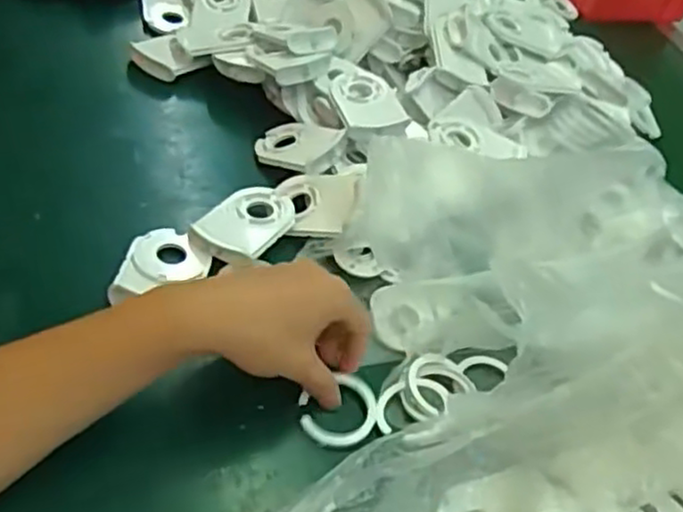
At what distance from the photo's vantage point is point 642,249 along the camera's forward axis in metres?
0.559

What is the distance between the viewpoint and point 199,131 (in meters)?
0.650

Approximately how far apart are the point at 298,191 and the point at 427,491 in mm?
266

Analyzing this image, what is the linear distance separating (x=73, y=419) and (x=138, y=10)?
1.755ft

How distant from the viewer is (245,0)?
775mm

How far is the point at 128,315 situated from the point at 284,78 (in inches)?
12.66

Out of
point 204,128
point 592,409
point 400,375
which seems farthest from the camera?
point 204,128

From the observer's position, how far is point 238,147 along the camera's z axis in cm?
63.8

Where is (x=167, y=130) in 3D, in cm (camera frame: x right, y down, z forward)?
(-15.6, -11.2, 63.8)

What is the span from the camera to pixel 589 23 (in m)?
1.071

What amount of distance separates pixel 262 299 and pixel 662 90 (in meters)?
0.958

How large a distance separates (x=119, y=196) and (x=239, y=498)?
10.48 inches

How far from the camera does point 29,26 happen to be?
0.725 m

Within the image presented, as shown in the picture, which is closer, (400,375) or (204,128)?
(400,375)

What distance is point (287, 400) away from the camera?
0.465 metres

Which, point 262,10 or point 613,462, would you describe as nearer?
point 613,462

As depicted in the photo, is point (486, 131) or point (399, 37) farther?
point (399, 37)

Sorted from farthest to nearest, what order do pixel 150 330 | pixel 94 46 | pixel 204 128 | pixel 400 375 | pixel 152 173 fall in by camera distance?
pixel 94 46, pixel 204 128, pixel 152 173, pixel 400 375, pixel 150 330

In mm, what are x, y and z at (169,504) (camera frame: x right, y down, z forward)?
(-98, 142, 406)

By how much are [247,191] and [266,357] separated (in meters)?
0.204

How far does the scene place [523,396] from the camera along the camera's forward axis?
0.429 meters

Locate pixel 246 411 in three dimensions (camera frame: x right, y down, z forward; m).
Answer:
(-0.061, 0.100, 0.458)

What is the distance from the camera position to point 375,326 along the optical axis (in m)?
0.513
